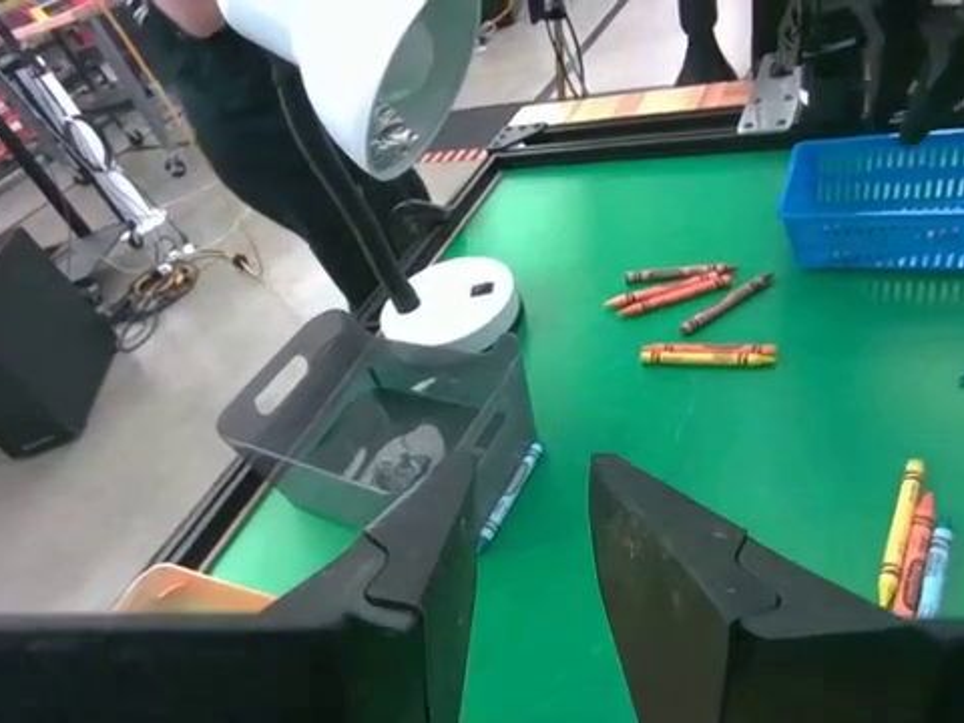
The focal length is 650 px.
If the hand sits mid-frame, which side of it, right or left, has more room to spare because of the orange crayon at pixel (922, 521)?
left
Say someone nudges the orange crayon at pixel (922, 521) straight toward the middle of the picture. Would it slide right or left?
left
